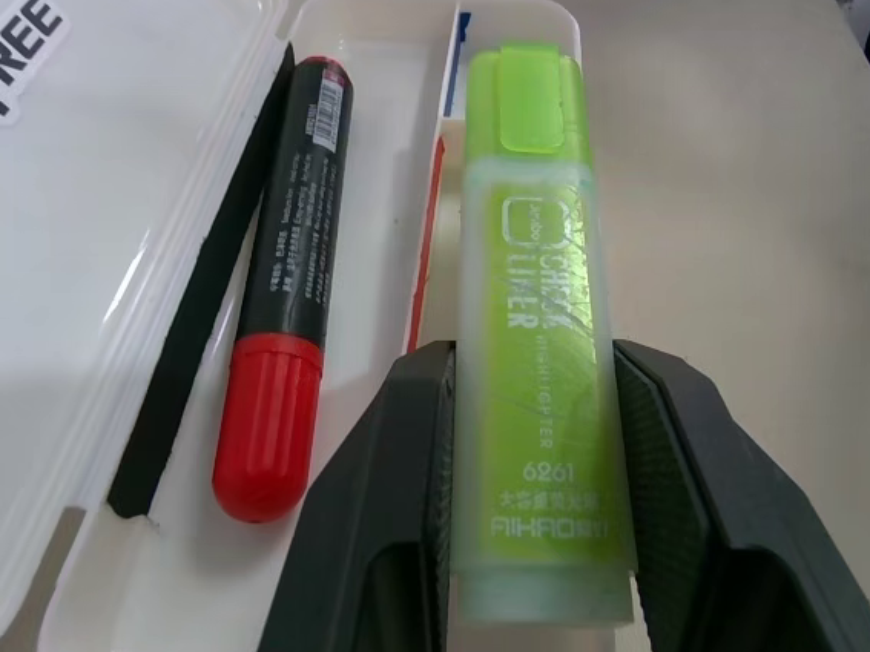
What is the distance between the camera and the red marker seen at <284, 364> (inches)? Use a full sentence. Along the camera's viewing axis, the red marker seen at <284, 364> is 4.6 inches out.
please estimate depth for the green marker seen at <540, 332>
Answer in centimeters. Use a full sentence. In camera coordinates, the green marker seen at <540, 332> has a depth of 9.1 centimeters.
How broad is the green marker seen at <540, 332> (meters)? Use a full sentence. The green marker seen at <540, 332> has a width of 0.023 meters.
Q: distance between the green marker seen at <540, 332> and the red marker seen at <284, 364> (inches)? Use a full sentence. The distance of the green marker seen at <540, 332> from the red marker seen at <284, 364> is about 2.2 inches.
